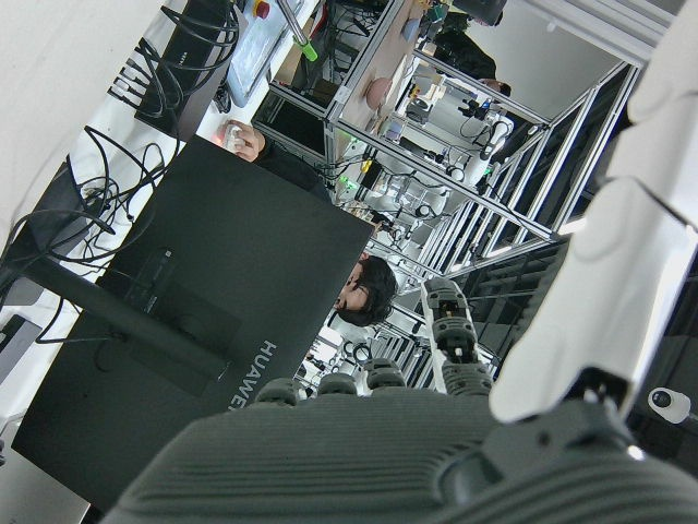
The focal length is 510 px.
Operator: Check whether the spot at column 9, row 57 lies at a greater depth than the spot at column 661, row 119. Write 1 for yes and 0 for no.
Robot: 1
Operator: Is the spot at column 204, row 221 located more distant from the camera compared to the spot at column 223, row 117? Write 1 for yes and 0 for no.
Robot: 0
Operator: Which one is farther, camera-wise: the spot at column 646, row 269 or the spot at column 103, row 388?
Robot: spot at column 103, row 388
